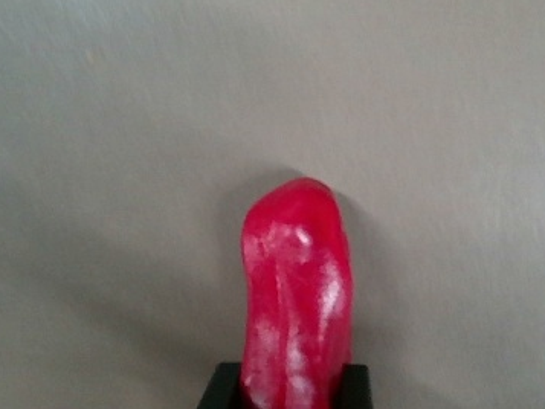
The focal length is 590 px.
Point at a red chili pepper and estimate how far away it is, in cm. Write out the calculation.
Position in the image: (295, 244)
Edge pixels: (241, 366), (340, 373)
Size in pixels = sqrt((340 - 241)**2 + (373 - 366)**2) = 99 px
Physical size ~ 2.3 cm
Depth = focal length * physical size / size in pixels = 590 * 2.3 / 99 = 13.7 cm
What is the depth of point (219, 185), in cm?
16.2
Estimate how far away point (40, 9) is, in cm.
15.9
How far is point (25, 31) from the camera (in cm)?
16.0
